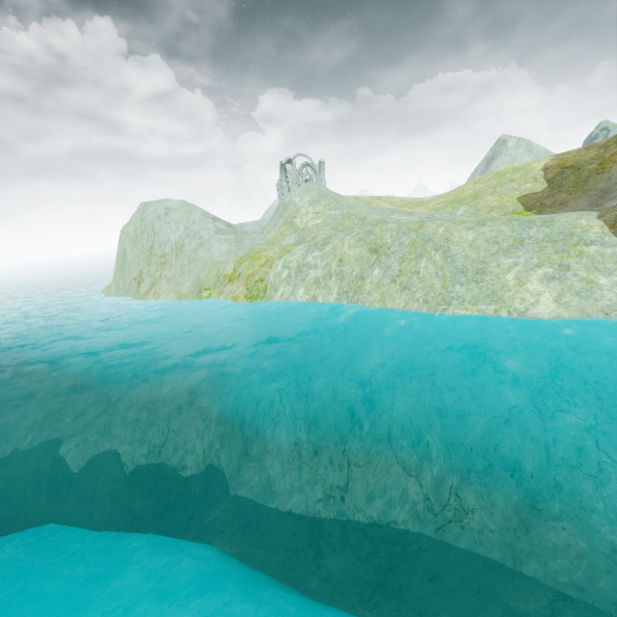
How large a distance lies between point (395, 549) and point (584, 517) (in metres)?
5.74

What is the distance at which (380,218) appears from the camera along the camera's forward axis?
73.9 feet

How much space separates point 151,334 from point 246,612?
2044cm

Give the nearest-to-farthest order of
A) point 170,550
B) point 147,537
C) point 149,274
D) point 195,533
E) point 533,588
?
1. point 170,550
2. point 147,537
3. point 533,588
4. point 195,533
5. point 149,274

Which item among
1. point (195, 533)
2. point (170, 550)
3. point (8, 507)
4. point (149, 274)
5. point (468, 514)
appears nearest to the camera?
point (170, 550)

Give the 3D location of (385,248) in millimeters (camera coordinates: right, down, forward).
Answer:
(4348, -3418, 17500)

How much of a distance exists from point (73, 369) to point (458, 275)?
27.5 m

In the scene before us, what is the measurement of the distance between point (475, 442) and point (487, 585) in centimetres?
373

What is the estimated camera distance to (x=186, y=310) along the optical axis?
2330cm

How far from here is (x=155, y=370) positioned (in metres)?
20.4

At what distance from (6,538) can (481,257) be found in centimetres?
1942

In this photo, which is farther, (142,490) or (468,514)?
(142,490)

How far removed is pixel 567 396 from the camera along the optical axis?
32.6 ft

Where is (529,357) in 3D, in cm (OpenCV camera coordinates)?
(799, 176, 1114)

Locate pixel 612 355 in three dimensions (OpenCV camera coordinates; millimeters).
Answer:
(10152, 1561, 10297)

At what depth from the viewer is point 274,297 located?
65.9ft

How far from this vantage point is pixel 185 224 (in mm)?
27625

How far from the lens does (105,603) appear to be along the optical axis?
511 cm

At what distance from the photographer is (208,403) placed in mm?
17172

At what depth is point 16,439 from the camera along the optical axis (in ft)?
69.9

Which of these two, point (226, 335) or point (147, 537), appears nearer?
point (147, 537)

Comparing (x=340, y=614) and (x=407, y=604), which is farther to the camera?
(x=407, y=604)

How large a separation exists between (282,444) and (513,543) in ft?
27.2
